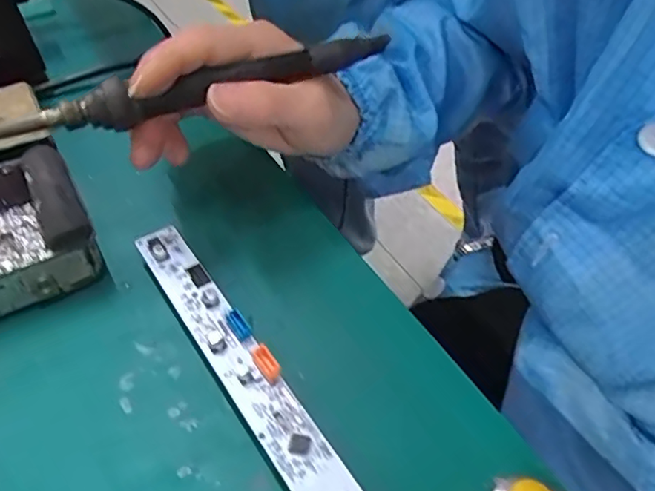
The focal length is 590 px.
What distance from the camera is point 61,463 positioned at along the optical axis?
21.9cm

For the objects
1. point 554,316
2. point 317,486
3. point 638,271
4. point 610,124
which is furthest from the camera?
point 554,316

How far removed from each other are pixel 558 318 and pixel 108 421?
23.1 centimetres

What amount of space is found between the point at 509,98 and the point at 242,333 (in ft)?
1.010

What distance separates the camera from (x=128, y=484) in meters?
0.216

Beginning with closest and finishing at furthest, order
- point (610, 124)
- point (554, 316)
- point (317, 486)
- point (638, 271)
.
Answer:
point (317, 486) → point (610, 124) → point (638, 271) → point (554, 316)

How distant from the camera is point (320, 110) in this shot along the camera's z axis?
0.926 feet

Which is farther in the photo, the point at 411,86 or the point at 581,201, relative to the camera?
the point at 411,86

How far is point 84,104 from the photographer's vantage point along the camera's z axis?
0.247m

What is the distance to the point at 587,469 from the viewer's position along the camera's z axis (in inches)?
13.49

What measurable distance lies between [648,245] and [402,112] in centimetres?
14.0

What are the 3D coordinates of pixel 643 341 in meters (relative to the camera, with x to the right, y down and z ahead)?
(0.146, 0.044, 0.281)

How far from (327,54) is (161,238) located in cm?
12.1

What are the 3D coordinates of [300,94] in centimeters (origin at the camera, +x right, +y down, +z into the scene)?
(-1.3, -7.1, 27.6)

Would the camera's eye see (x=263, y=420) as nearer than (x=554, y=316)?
Yes

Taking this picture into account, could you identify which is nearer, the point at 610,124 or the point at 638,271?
the point at 610,124

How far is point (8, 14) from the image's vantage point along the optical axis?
0.438 meters

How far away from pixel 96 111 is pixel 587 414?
0.312m

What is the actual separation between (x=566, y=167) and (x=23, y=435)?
0.267 meters

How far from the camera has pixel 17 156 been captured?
0.295m

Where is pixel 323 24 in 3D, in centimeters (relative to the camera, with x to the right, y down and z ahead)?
(-0.4, -19.8, 52.7)

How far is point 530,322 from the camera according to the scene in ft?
1.289

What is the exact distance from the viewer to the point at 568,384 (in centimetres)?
35.9
